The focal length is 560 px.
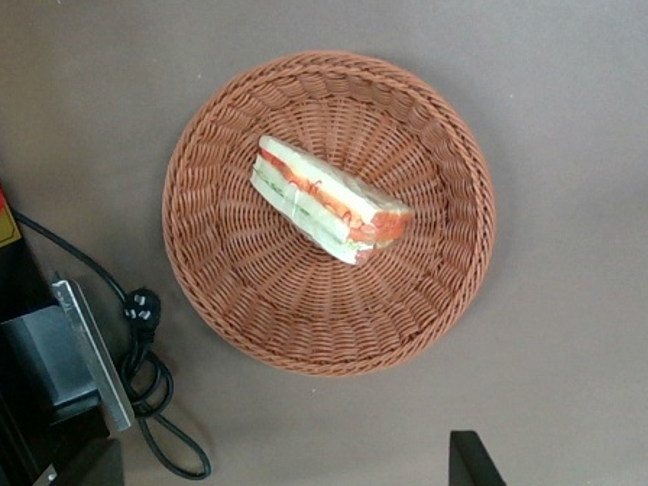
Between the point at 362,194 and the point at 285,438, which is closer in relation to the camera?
the point at 362,194

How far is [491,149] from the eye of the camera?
0.523 meters

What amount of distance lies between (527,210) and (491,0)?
196mm

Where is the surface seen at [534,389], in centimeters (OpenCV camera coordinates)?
(22.3, 15.6, 57.8)

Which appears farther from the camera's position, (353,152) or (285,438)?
(285,438)

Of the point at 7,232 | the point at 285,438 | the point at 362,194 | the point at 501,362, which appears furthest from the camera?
the point at 285,438

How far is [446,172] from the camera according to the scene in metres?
0.508

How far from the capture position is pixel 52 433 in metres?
0.518

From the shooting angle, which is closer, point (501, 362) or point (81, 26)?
point (81, 26)

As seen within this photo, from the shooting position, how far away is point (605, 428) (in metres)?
0.582

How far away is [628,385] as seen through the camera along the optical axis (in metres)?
0.568

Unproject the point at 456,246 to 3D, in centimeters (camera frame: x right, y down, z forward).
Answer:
(12.4, 0.3, 51.8)

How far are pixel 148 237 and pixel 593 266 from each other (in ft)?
1.459

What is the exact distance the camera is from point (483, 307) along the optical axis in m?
0.560

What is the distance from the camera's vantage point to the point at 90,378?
0.527 m

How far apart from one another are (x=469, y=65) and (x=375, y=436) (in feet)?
1.290

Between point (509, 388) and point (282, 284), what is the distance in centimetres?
26.4

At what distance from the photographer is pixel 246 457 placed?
623 millimetres

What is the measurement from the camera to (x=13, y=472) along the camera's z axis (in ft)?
1.515

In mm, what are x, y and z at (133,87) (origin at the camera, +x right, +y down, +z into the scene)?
(-176, -145, 535)

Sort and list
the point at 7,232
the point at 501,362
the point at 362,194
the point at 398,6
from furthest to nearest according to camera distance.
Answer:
the point at 501,362 > the point at 7,232 > the point at 398,6 > the point at 362,194

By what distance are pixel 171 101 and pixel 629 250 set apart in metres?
0.467

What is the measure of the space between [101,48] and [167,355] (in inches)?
12.06
